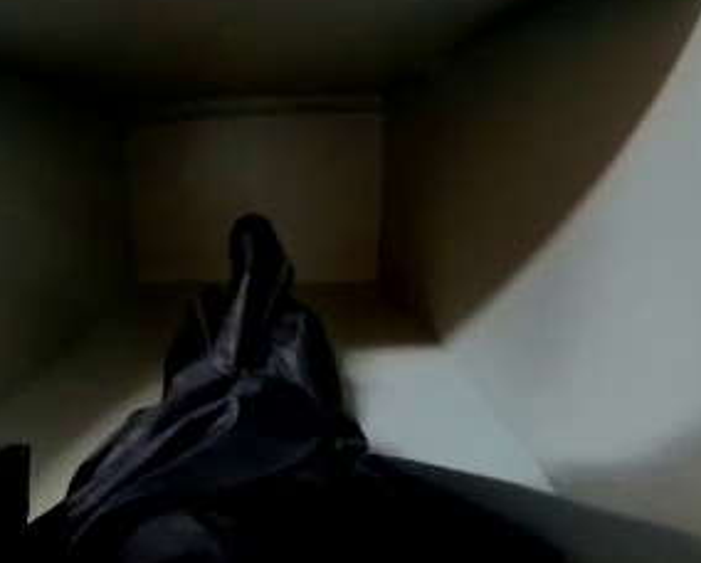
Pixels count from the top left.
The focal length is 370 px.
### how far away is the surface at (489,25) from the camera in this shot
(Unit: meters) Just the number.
0.184

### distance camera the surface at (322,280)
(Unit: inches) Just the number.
17.5

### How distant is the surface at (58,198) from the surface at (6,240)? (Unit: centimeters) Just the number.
7.2

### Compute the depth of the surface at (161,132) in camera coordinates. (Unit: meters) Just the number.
0.355

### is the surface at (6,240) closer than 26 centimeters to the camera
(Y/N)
Y.

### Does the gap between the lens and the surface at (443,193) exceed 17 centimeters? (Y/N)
Y.

